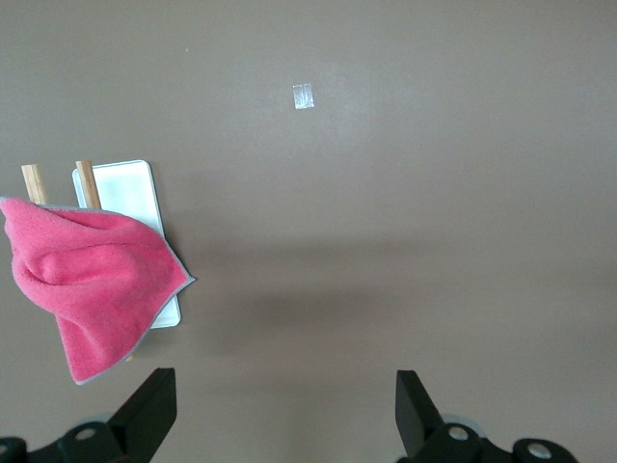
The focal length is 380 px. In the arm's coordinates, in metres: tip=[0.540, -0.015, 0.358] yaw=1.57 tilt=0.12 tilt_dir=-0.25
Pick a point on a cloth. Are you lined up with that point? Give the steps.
Cloth: pixel (94, 267)
Where the gripper would land: (312, 225)
Gap right in the picture ≈ -0.244 m
Gap up in the picture ≈ -0.023 m
Picture right, in the arm's axes = (cos(yaw), sin(yaw)) = (cos(1.57), sin(1.57)) = (0.001, 1.000)
Picture up, in the arm's axes = (-sin(yaw), cos(yaw)) = (-1.000, 0.001)
Move = gap right × picture right + gap up × picture up = -0.244 × (0.001, 1.000) + (-0.023) × (-1.000, 0.001) = (0.023, -0.244) m
Goal = tip + move = (0.540, -0.015) + (0.023, -0.244) = (0.563, -0.259) m
Length of the move = √(0.023² + (-0.244)²) = 0.245 m
Lined up (within 0.02 m)? 0.245 ≥ 0.02, so no
